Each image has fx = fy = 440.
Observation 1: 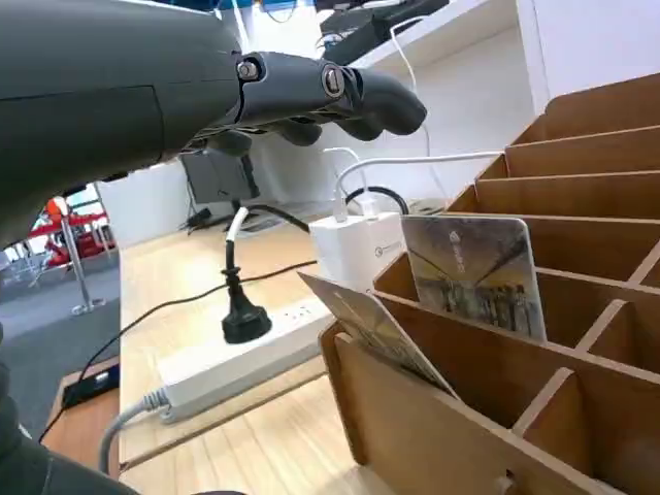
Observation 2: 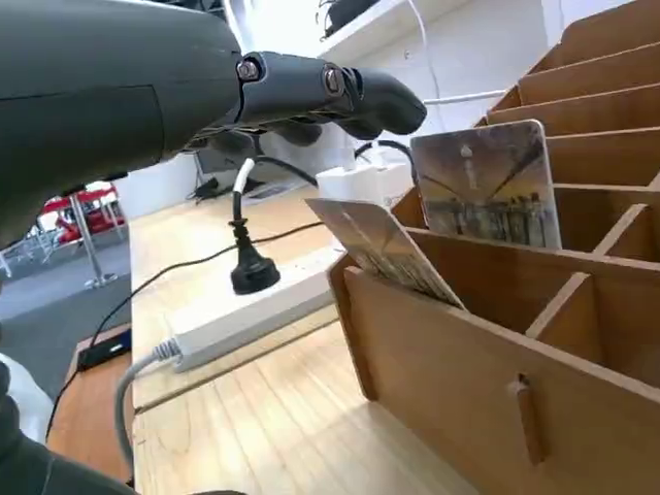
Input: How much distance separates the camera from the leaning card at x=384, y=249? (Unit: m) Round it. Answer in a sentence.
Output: It's 0.14 meters away.
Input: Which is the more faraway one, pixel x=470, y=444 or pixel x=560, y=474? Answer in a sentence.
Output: Pixel x=470, y=444 is more distant.
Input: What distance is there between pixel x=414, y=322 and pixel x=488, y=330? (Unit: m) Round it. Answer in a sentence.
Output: They're about 0.03 meters apart.
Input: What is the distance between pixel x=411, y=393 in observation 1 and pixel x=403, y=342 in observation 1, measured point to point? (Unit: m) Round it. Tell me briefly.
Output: Approximately 0.02 meters.
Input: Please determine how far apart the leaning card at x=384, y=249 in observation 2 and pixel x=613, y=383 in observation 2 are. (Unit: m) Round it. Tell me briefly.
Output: 0.07 meters
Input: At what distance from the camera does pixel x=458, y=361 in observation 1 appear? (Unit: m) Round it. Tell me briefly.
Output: About 0.15 meters from the camera.
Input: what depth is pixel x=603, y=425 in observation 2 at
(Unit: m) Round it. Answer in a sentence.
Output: It's roughly 0.09 meters from the lens.
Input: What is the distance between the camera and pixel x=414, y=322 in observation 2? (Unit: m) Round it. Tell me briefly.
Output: Approximately 0.14 meters.
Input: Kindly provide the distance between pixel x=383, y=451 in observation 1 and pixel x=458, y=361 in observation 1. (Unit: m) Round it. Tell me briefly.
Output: About 0.06 meters.
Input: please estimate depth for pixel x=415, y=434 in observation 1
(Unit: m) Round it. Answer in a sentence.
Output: I'd say 0.14 meters.
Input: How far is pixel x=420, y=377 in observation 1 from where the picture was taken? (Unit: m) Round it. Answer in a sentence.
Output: Pixel x=420, y=377 in observation 1 sits about 0.14 meters away.
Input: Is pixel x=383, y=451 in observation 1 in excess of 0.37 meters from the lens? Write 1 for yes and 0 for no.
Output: 0
